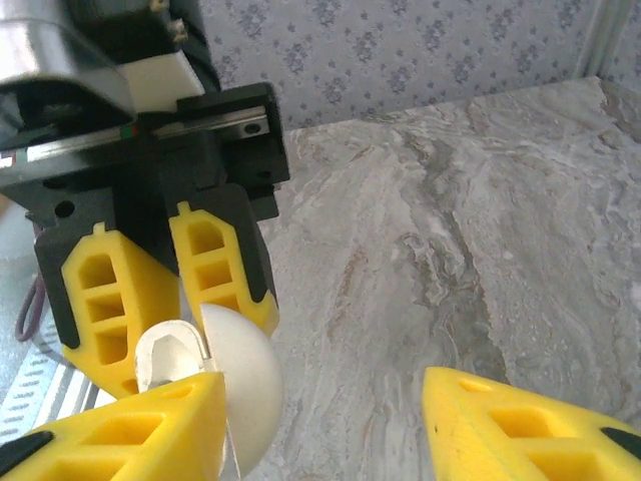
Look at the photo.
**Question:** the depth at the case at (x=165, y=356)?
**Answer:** Maybe 11.2 cm.

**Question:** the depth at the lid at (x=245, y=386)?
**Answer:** Maybe 10.1 cm.

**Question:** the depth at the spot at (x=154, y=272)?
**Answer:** Maybe 14.6 cm.

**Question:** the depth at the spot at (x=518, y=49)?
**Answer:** Maybe 67.1 cm.

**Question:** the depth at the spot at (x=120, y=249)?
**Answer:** Maybe 12.5 cm.

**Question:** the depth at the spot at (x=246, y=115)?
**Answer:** Maybe 13.7 cm.

